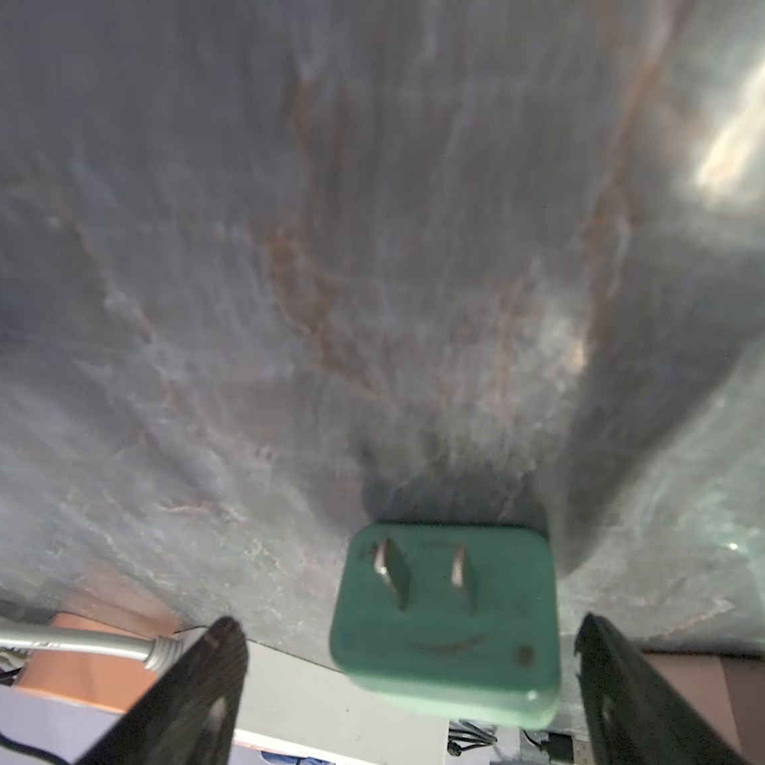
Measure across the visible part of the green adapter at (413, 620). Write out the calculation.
Actual size ≈ 4.1 cm
Opposite edges: (334, 616), (558, 630)
Apparent size = √((558 − 334)² + (630 − 616)²) = 224 px
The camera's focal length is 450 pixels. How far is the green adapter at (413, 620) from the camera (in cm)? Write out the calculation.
Distance = focal length × actual size ÷ apparent size = 450 × 4.1 ÷ 224 = 8.2 cm
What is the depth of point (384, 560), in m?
0.084
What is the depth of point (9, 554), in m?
0.166
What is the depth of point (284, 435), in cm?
8.0
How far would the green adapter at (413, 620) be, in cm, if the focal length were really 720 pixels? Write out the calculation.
Distance = focal length × actual size ÷ apparent size = 720 × 4.1 ÷ 224 = 13.2 cm
